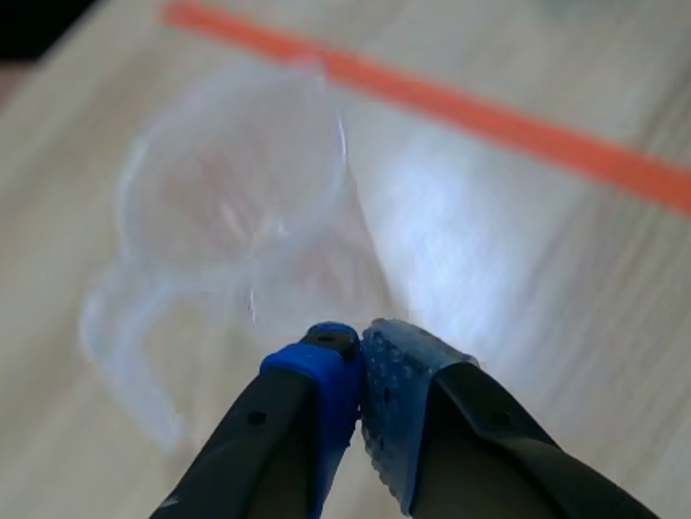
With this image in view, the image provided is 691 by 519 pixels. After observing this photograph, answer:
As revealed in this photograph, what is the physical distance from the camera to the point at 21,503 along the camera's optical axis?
28.4 centimetres

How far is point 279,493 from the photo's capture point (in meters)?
0.080

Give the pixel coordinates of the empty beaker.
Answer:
[244,200]

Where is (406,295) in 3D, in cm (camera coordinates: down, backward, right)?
(1.7, -28.7, 2.7)

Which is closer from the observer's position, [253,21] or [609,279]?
[609,279]

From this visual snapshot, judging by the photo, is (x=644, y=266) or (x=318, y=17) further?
(x=318, y=17)

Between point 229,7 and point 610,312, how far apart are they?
1.062 ft

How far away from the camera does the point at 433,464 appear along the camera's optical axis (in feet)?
0.311

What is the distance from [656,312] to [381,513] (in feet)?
0.434

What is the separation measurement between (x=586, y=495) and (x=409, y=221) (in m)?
0.243

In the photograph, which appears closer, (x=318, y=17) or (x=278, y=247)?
(x=278, y=247)

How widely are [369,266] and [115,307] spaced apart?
138mm

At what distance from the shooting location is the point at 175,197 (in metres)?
0.363

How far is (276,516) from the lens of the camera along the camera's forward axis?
0.079 meters

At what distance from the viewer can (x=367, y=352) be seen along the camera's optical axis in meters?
0.117

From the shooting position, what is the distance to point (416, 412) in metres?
0.098

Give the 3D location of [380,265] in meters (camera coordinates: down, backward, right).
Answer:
(0.003, -0.300, 0.016)

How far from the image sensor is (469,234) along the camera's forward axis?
0.969ft
